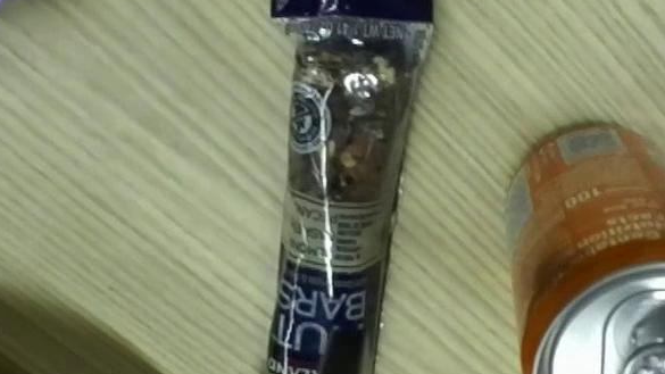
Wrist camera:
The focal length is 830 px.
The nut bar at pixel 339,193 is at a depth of 251 mm.
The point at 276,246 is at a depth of 284 mm.
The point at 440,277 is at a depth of 279 mm.
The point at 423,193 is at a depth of 270 mm.
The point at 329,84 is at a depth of 241 mm.
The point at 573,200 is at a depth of 201 mm.
